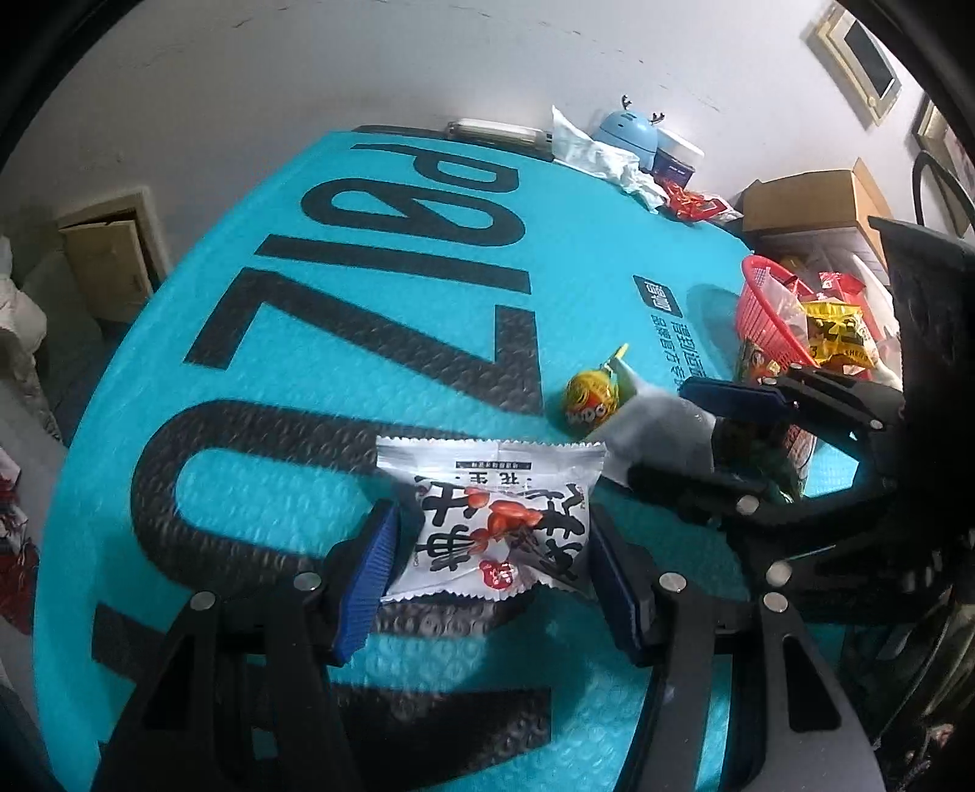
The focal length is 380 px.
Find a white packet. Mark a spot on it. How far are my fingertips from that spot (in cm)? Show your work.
Where the fingertips would meet: at (485, 510), depth: about 13.1 cm
White packet: at (468, 551), depth: about 10.0 cm
Forward = object depth - fingertip depth = 10.0 - 13.1 = -3.1 cm
Right of the fingertips: about -0.5 cm
Down from the fingertips: about 0.4 cm
Straight-line distance = sqrt(forward^2 + right^2 + down^2) = sqrt((-3.1)^2 + (-0.5)^2 + 0.4^2) = 3.2 cm
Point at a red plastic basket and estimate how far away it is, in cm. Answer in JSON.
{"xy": [756, 323], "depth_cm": 22.2}
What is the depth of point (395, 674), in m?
0.098
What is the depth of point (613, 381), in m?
0.155
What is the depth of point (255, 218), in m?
0.199
